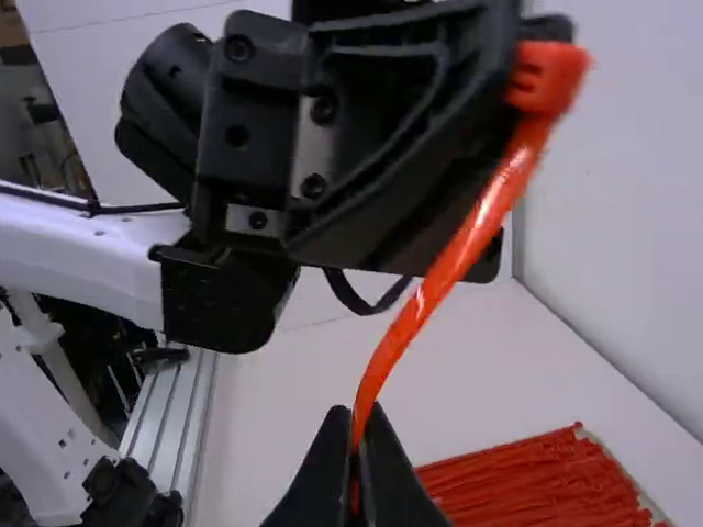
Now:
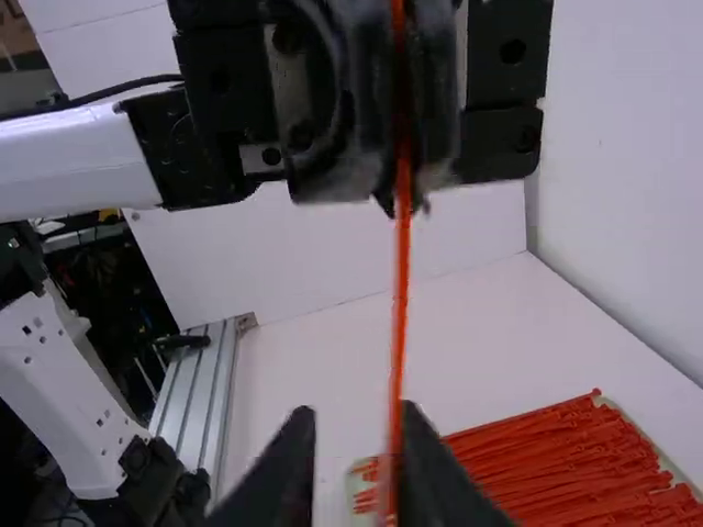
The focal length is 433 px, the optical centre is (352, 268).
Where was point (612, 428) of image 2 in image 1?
[594, 463]
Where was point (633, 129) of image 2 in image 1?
[621, 166]
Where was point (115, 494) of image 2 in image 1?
[79, 520]
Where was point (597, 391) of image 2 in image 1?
[578, 424]
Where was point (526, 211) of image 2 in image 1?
[513, 238]
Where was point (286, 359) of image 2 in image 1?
[266, 377]
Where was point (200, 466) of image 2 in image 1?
[173, 487]
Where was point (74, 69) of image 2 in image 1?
[66, 72]
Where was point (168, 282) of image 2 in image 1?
hidden
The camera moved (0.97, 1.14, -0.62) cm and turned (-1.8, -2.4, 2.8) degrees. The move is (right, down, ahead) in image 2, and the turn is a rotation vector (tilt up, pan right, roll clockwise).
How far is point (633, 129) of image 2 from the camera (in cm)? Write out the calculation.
In image 1: (621, 166)
Lens distortion: small
Corrected for the turn = (621, 166) rotated by (1.8, 2.4, -2.8) degrees = (643, 135)
Disparity in x = 643 − 633 = 10 px
Pixels from centre = 643 − 352 = 291 px
Depth = (focal length × move right − pixels from centre × move ahead) ÷ disparity = (433 × 0.97 − 291 × (-0.62)) ÷ 10 = (420.01 − (-180.42)) ÷ 10 = 600.43 ÷ 10 = 60.0 cm
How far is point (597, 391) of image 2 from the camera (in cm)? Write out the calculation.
In image 1: (578, 424)
Lens distortion: small
Corrected for the turn = (578, 424) rotated by (1.8, 2.4, -2.8) degrees = (606, 400)
Disparity in x = 606 − 597 = 9 px, too small to triangulate
Estimated depth ≈ 58.9 cm
